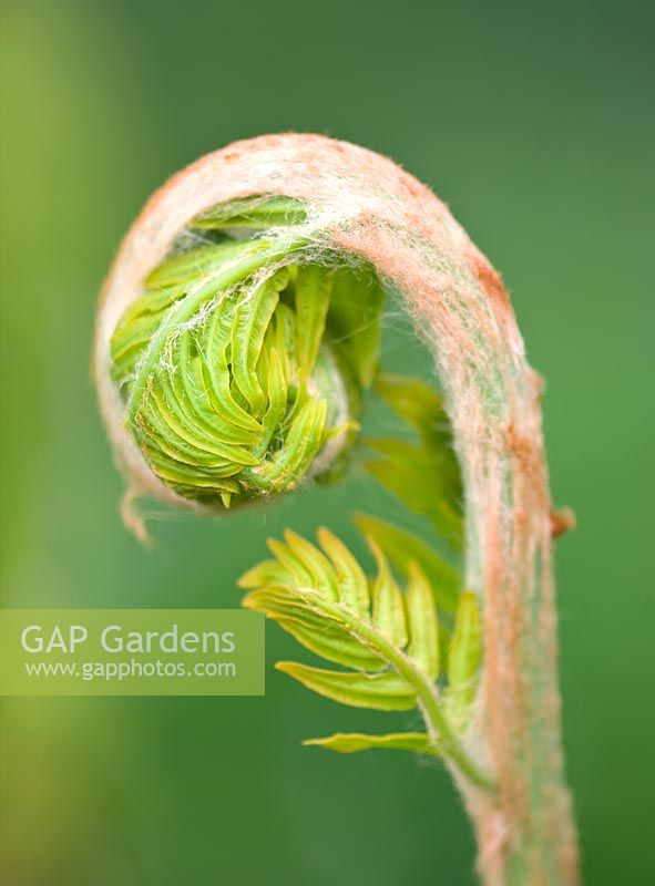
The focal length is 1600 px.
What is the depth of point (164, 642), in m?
0.161
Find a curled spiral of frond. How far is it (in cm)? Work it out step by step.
Location: (246, 354)
Endpoints: (202, 503), (290, 199)
Span in the image = sqrt((290 - 202)^2 + (503 - 199)^2) = 316 px
True span ≈ 2.6 cm
Distance = focal length * true span / span in the image = 1600 * 2.6 / 316 = 13.2 cm
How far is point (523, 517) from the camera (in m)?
0.138
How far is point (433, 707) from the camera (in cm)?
14.0
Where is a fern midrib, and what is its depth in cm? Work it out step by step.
Location: (418, 686)
Endpoints: (298, 588), (493, 790)
Span in the image = sqrt((493 - 298)^2 + (790 - 588)^2) = 281 px
True span ≈ 2.4 cm
Distance = focal length * true span / span in the image = 1600 * 2.4 / 281 = 13.7 cm
